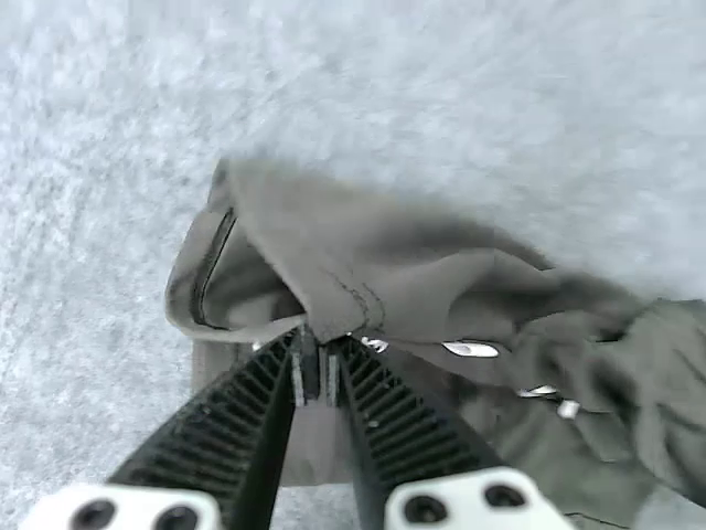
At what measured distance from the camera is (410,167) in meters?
0.263

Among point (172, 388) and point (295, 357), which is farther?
point (172, 388)

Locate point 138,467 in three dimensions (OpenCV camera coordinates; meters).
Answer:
(-0.032, 0.034, 0.081)

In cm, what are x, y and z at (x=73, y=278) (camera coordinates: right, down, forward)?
(-12.7, 0.9, 24.1)

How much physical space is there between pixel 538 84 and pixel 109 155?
0.221 metres

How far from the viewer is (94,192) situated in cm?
23.9

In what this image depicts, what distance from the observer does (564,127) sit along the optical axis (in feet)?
0.892

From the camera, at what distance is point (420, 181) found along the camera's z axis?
0.264 meters

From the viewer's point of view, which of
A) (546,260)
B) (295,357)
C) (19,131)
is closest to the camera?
(295,357)

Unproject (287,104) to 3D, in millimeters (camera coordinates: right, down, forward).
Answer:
(-26, -77, 250)

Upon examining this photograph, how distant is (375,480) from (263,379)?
3.8 cm

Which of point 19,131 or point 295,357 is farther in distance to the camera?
point 19,131

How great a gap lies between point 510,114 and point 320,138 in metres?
0.102

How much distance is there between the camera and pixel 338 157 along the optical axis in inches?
10.09

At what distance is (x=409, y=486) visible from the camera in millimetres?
74

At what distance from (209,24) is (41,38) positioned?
76 millimetres

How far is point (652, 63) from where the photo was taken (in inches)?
10.87

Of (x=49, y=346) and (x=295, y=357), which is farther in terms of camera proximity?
(x=49, y=346)

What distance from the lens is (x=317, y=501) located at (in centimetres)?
26.7

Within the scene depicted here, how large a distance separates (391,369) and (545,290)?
170 mm

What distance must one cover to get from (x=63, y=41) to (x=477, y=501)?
0.837 ft

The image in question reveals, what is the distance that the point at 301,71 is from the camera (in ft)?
0.821

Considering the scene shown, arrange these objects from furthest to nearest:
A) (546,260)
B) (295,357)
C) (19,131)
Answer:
(546,260) > (19,131) > (295,357)
